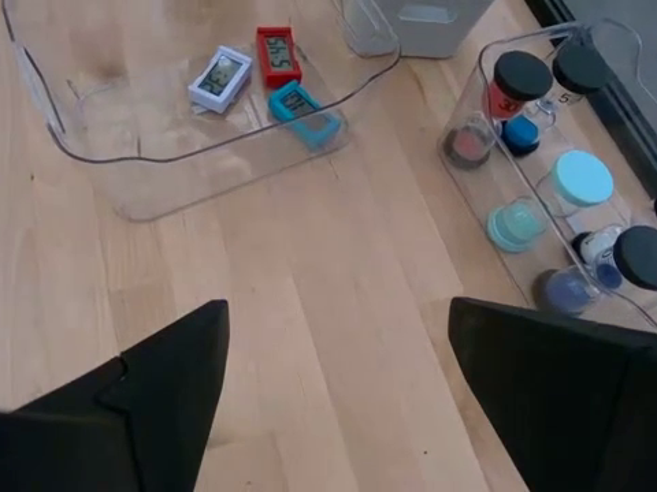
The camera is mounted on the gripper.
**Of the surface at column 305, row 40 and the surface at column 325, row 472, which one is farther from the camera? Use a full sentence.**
When the surface at column 325, row 472 and the surface at column 305, row 40 are compared by camera distance, the farther is the surface at column 305, row 40.

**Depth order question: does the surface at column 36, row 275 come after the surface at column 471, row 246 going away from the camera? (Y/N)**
N

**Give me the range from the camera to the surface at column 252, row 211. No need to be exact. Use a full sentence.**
The surface at column 252, row 211 is at a depth of 380 millimetres.

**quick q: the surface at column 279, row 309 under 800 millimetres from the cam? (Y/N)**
Y

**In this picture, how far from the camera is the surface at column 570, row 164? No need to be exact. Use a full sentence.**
The distance from the camera to the surface at column 570, row 164 is 332 millimetres.

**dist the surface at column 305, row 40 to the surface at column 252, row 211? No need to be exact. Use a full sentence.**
The surface at column 305, row 40 and the surface at column 252, row 211 are 211 millimetres apart.

